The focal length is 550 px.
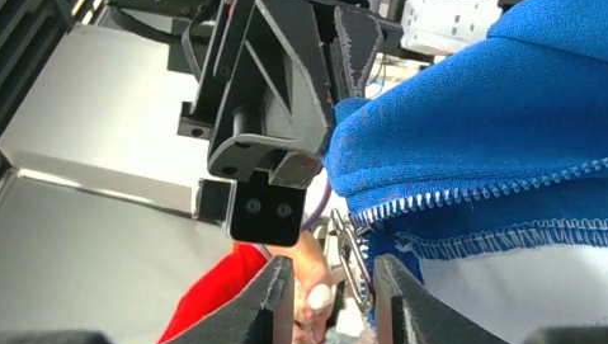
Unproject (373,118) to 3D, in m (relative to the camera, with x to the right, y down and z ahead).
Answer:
(0.019, -0.015, 0.150)

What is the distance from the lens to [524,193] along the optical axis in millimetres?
148

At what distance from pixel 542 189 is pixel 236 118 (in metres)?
0.14

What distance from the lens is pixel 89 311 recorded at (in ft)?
8.27

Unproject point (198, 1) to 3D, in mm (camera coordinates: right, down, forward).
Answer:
(-58, -94, 302)

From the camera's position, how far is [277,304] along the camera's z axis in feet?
0.36

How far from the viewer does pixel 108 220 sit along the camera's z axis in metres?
2.69

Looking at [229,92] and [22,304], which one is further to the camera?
[22,304]

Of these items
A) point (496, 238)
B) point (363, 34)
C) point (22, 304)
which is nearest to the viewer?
point (496, 238)

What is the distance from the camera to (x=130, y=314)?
2.51m

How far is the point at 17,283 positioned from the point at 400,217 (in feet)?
9.22

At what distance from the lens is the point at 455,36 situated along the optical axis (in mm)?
465

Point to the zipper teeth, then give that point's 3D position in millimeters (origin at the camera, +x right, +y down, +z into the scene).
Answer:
[571, 173], at (67, 0, 134)

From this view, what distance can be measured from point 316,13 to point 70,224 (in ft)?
8.92

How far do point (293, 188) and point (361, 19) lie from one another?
12.4 cm

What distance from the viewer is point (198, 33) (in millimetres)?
318

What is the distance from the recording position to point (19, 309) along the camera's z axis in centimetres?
254.4

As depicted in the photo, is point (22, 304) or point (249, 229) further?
point (22, 304)
